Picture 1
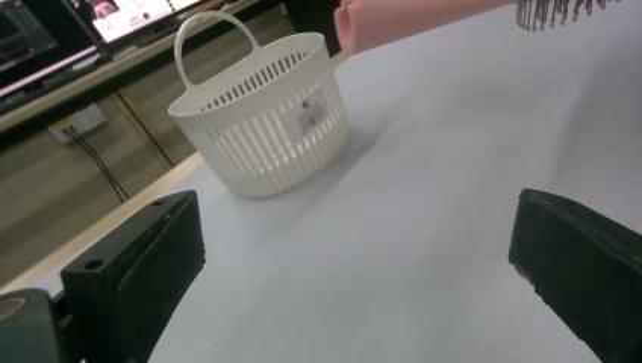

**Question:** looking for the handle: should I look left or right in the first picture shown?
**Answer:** Left.

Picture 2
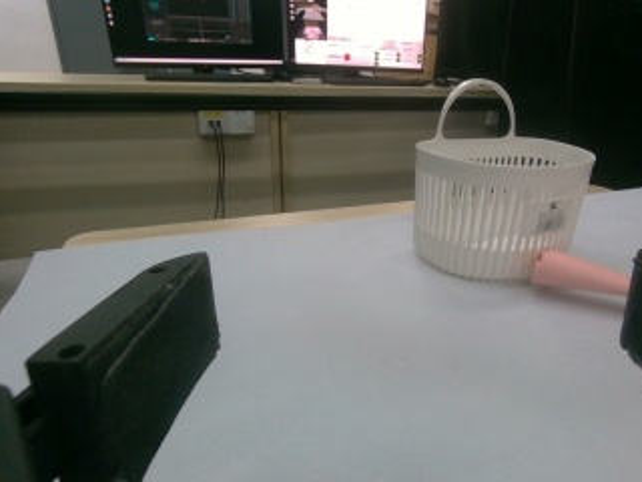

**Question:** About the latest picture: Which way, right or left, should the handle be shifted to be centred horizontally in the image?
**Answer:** Left.

